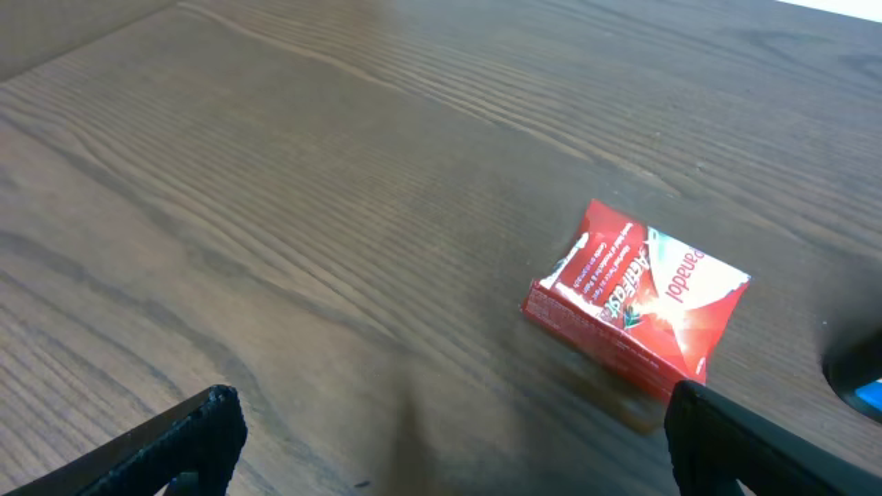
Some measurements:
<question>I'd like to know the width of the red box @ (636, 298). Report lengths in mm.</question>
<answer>75 millimetres</answer>
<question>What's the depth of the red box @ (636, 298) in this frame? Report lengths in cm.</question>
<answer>20.3 centimetres</answer>
